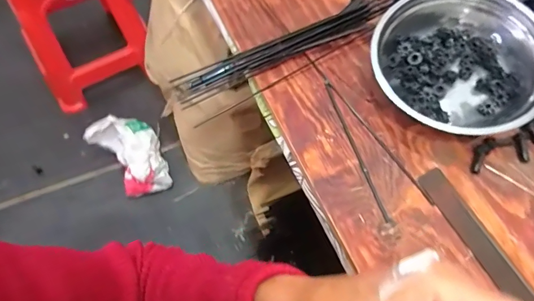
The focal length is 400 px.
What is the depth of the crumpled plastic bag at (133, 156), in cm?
128.0
